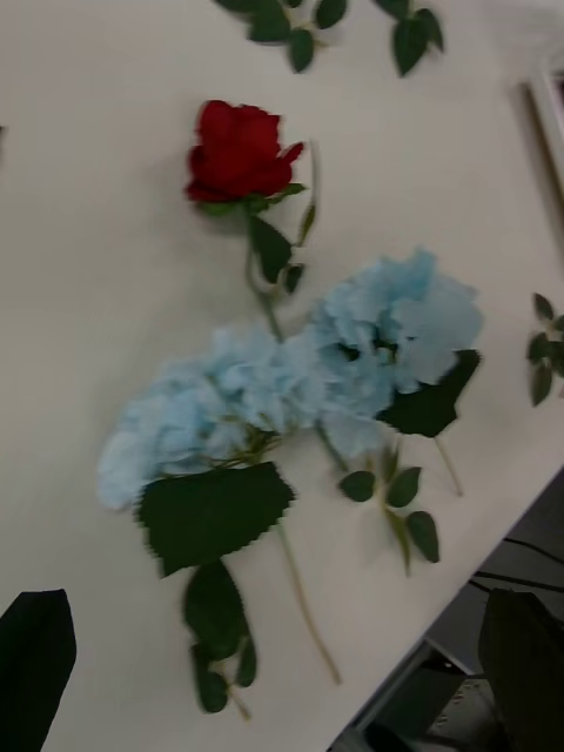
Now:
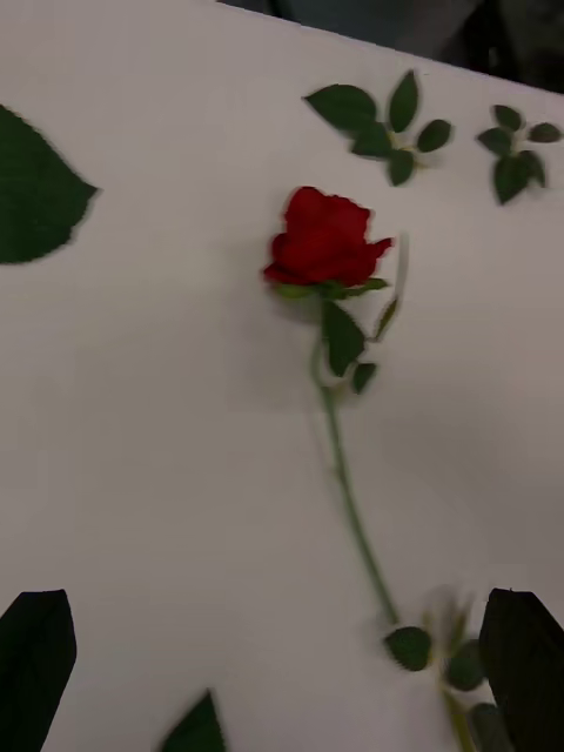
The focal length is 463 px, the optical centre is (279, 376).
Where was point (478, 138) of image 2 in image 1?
[375, 1]
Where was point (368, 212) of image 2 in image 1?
[278, 117]
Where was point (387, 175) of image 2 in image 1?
[289, 61]
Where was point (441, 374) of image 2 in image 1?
[360, 260]
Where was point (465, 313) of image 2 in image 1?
[377, 197]
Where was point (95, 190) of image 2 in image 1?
[2, 130]
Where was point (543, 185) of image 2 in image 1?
[441, 48]
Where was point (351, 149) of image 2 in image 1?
[250, 36]
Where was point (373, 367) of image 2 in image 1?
[301, 268]
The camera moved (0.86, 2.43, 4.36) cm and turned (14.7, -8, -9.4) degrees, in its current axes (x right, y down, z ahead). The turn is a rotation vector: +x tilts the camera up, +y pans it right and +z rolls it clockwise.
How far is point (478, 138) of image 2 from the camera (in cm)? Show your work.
Same point in image 1: (375, 1)
Lens distortion: too large to triangulate
Depth ≈ 54.0 cm
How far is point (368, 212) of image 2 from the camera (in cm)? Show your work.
Same point in image 1: (278, 117)
Lens distortion: small
With the camera's turn undone = (278, 117) rotated by (-14.7, 8, 9.4) degrees = (370, 261)
Parallax in y = 261 - 212 = 49 px
Pixels from centre = 261 - 376 = -115 px
Depth = (focal length × move down - pixels from centre × move ahead) / parallax = (463 × 2.43 - (-115) × 4.36) / 49 = (1125.09 - (-501.4)) / 49 = 1626.49 / 49 = 33.2 cm
